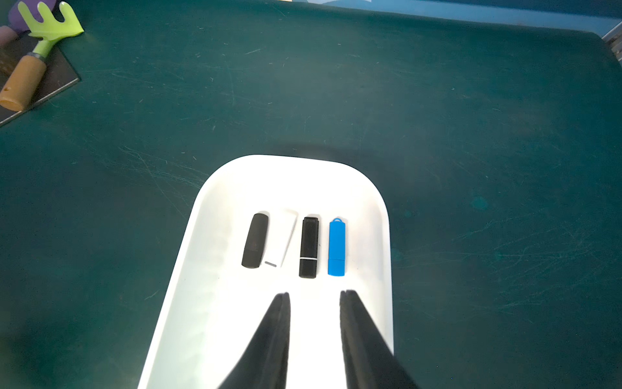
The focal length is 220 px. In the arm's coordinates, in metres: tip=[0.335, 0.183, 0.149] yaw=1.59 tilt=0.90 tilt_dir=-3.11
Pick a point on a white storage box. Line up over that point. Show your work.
White storage box: pixel (218, 302)
Spot straight below the gripper: (311, 302)
Gap right in the image ≈ -0.092 m
Gap up in the image ≈ -0.001 m
Image right, in the arm's axes = (cos(yaw), sin(yaw)) = (cos(1.59), sin(1.59)) = (-0.019, 1.000)
Image up, in the arm's axes = (-sin(yaw), cos(yaw)) = (-1.000, -0.019)
Move = gap right × image right + gap up × image up = -0.092 × (-0.019, 1.000) + (-0.001) × (-1.000, -0.019) = (0.003, -0.092) m
Goal = tip + move = (0.335, 0.183) + (0.003, -0.092) = (0.338, 0.091) m
Length of the move = √(0.003² + (-0.092)²) = 0.092 m
Lined up to begin with (within 0.02 m)? 0.092 ≥ 0.02, so no
